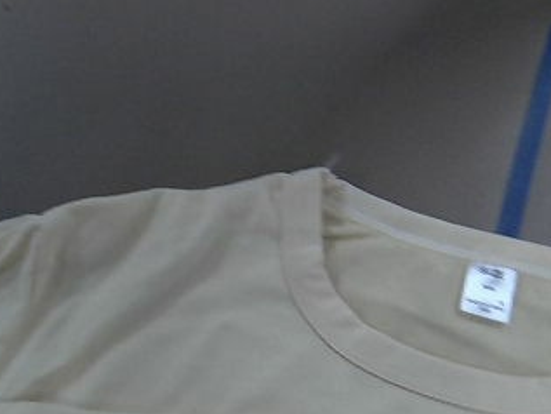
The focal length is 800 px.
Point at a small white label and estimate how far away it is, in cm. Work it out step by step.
Position in the image: (492, 284)
Edges: (483, 317), (495, 266)
Apparent size = sqrt((495 - 483)**2 + (317 - 266)**2) = 52 px
Physical size ~ 2.4 cm
Depth = focal length * physical size / apparent size = 800 * 2.4 / 52 = 36.9 cm
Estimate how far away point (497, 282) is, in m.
0.350
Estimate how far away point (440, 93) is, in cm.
38.7
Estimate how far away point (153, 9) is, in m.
0.420
